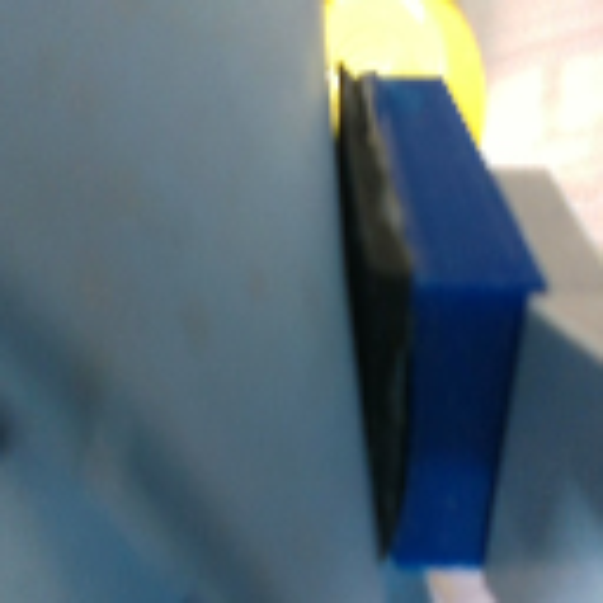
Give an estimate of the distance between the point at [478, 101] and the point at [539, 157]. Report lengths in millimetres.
72

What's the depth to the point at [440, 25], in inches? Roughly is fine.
13

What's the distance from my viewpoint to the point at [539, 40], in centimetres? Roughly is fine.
34

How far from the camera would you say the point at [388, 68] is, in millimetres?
348

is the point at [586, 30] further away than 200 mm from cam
Yes

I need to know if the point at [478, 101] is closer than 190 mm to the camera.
No

